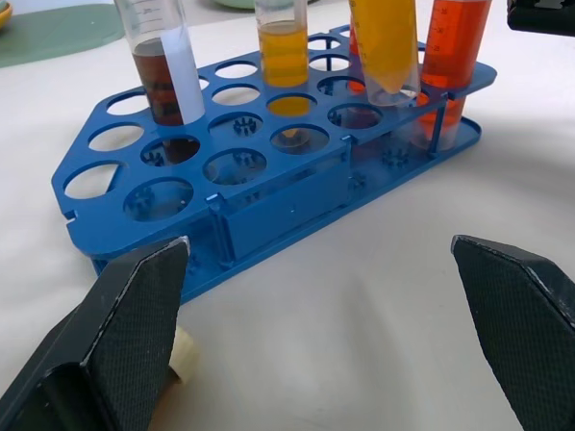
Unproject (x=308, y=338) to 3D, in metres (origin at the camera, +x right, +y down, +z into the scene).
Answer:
(0.008, 0.050, 0.155)

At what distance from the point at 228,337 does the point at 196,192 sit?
6.1 cm

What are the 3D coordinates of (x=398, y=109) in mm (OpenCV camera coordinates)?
(58, -56, 200)

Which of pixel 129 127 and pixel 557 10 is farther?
pixel 129 127

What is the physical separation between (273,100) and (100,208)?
0.371 ft

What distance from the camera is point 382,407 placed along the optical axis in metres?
0.133

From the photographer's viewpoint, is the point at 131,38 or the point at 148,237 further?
the point at 131,38

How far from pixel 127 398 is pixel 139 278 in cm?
2.1

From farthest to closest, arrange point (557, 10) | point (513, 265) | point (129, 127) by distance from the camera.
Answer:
point (129, 127)
point (557, 10)
point (513, 265)

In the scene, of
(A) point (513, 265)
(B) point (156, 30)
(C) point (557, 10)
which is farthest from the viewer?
(B) point (156, 30)

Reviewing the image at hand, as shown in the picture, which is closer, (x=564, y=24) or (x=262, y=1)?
(x=564, y=24)

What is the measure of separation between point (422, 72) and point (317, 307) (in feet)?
0.506

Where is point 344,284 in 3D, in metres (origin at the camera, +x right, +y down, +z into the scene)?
(0.026, 0.031, 0.173)

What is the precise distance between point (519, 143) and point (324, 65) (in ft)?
0.453

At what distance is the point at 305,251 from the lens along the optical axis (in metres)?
0.190

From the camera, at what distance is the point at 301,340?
154 mm

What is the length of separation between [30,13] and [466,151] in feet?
2.036

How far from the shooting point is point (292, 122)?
19.6cm

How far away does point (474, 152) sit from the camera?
0.240 metres

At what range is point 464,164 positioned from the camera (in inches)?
9.18

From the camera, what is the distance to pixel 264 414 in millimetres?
134

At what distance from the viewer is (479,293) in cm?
9.0

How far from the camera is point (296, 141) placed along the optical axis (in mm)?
198
